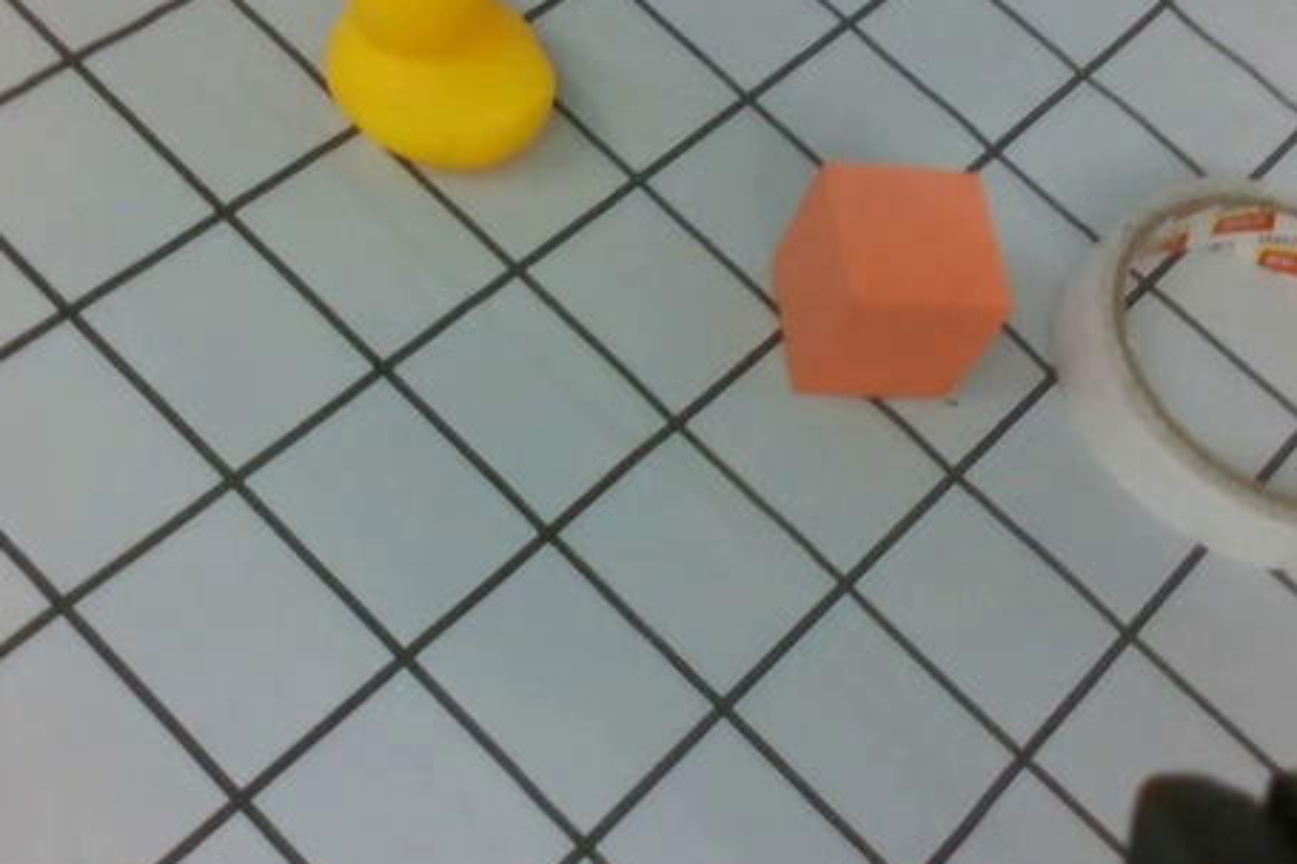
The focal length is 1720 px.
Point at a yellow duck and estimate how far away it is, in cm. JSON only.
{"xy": [440, 72], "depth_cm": 36.9}
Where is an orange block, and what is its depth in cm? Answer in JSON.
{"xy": [890, 275], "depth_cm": 35.3}
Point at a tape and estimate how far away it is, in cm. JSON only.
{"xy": [1295, 243], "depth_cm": 42.1}
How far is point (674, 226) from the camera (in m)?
0.39
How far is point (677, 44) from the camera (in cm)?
42.1
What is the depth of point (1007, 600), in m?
0.36
